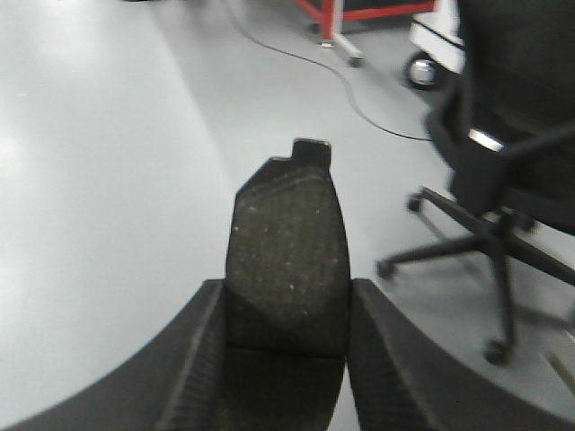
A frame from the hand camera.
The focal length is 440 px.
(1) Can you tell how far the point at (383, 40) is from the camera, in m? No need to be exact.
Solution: 2.70
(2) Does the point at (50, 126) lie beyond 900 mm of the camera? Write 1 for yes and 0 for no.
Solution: 1
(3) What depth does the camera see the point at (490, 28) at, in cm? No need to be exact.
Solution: 89
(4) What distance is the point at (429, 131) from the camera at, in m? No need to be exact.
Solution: 1.12
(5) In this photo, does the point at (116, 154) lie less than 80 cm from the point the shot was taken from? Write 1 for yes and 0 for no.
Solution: 0
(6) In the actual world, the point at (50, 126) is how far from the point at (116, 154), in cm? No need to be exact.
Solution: 38
